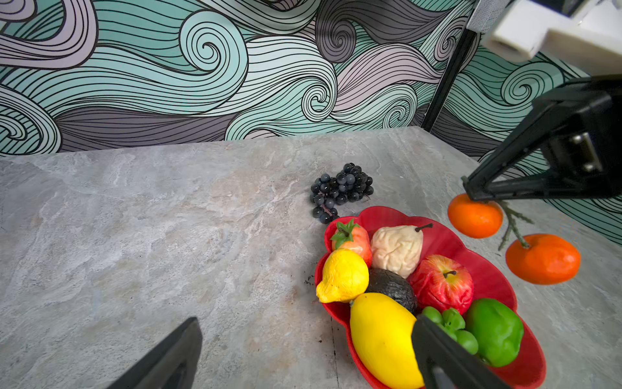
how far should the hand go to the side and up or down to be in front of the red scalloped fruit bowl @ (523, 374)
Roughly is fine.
Right: 214 mm, down: 154 mm

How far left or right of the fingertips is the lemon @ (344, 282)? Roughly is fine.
Right: 39 mm

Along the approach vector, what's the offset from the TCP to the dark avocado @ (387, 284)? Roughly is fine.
125 mm

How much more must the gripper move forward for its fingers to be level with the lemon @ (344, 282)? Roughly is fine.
105 mm

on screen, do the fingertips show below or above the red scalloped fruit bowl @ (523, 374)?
Above

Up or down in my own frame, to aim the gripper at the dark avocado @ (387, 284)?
Down

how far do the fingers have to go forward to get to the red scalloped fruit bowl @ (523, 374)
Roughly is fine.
55 mm

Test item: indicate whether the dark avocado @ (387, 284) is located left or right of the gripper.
Right

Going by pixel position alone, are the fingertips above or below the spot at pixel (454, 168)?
Below

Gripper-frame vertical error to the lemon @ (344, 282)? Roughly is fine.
Down: 90 mm

